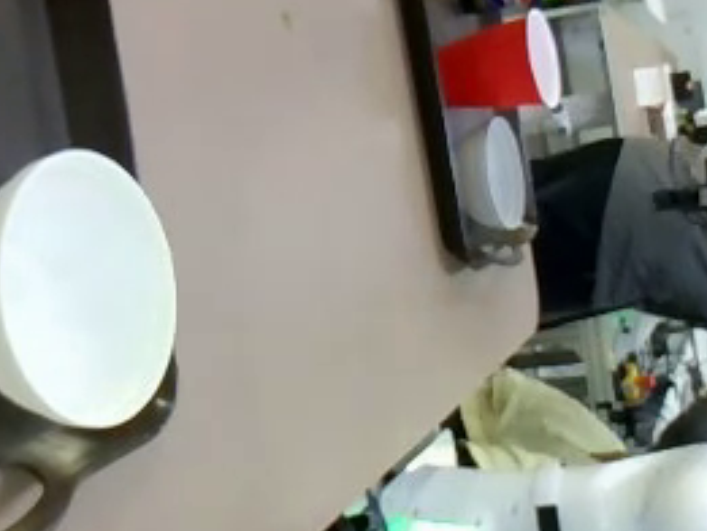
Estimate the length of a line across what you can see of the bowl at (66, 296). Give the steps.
True size: about 10.8 cm
Opposite edges: (65, 150), (65, 423)
Apparent size = 423 - 150 = 273 px
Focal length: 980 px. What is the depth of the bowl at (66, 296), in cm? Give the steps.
Distance from the camera = focal length * true size / apparent size = 980 * 10.8 / 273 = 38.8 cm
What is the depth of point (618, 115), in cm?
250.2
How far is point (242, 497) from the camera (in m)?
0.586
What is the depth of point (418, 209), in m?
0.893
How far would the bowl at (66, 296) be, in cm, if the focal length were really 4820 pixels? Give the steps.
Distance from the camera = focal length * true size / apparent size = 4820 * 10.8 / 273 = 190.7 cm
